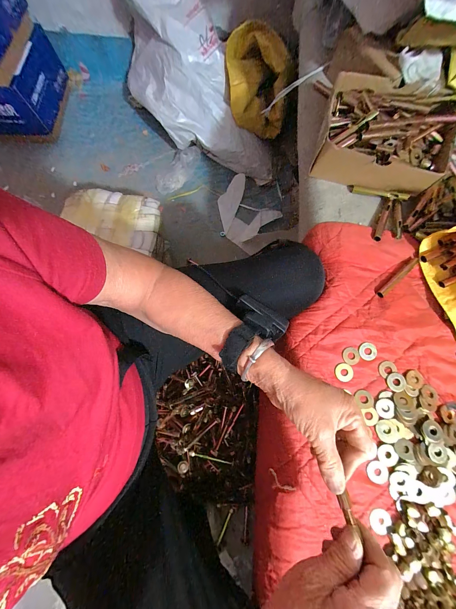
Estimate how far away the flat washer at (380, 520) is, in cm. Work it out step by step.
Opposite edges: (380, 508), (380, 535)
True size ≈ 3.4 cm
Size in the image = 535 - 508 = 27 px
Focal length ≈ 240 px
Depth = focal length * true size / size in the image = 240 * 3.4 / 27 = 30.2 cm
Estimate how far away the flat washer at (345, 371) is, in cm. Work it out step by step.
Opposite edges: (344, 362), (344, 382)
True size ≈ 2.8 cm
Size in the image = 382 - 362 = 20 px
Depth = focal length * true size / size in the image = 240 * 2.8 / 20 = 33.6 cm
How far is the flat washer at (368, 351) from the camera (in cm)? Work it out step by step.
Opposite edges: (367, 342), (367, 361)
True size ≈ 2.7 cm
Size in the image = 361 - 342 = 19 px
Depth = focal length * true size / size in the image = 240 * 2.7 / 19 = 34.1 cm
